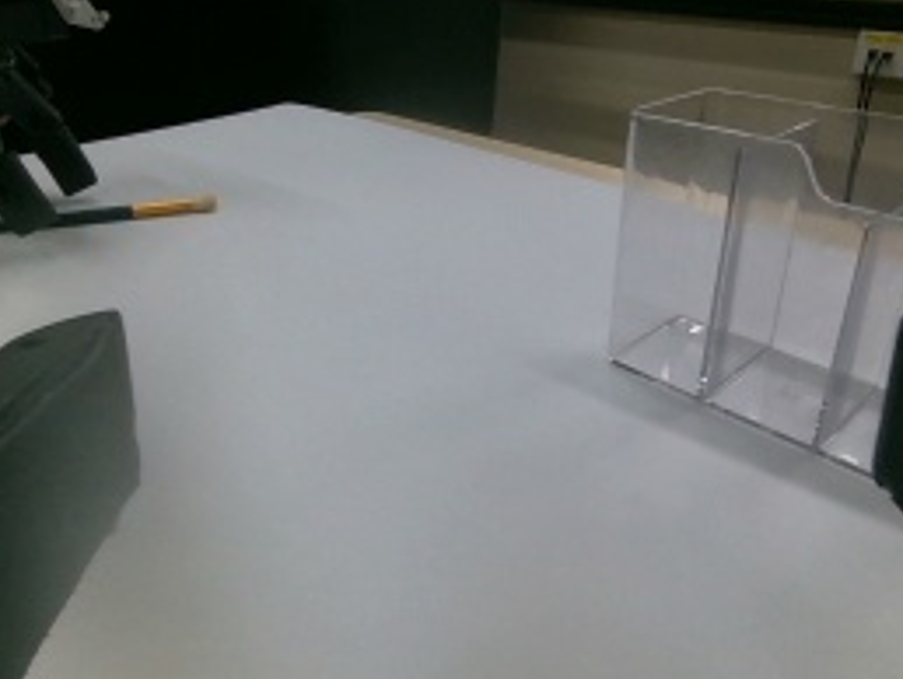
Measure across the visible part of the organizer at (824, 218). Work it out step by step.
Real size ≈ 11.6 cm
Opposite edges: (827, 452), (877, 112)
Size in the image = √((877 - 827)² + (452 - 112)²) = 344 px
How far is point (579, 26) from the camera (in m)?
1.720
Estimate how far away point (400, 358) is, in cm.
30.6
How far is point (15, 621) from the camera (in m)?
0.064
